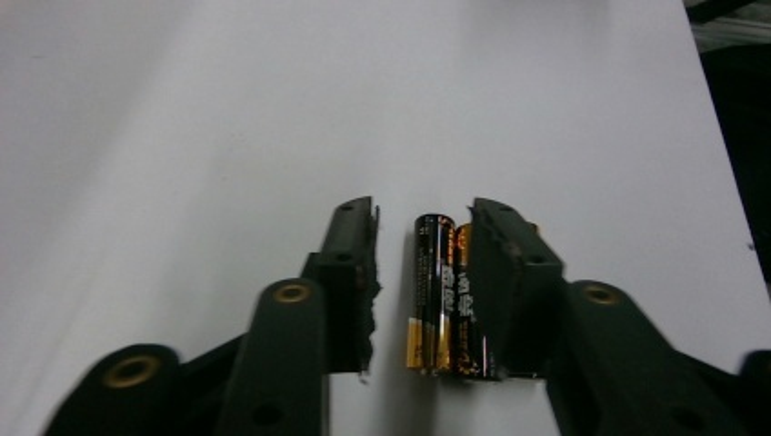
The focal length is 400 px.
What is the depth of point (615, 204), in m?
0.150
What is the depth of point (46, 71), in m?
0.175
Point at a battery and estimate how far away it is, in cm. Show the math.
Position in the image: (430, 338)
Endpoints: (429, 373), (434, 215)
Span in the image = √((434 − 429)² + (373 − 215)²) = 158 px
Physical span ≈ 4.9 cm
Depth = focal length × physical span / span in the image = 400 × 4.9 / 158 = 12.4 cm
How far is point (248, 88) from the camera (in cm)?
17.2
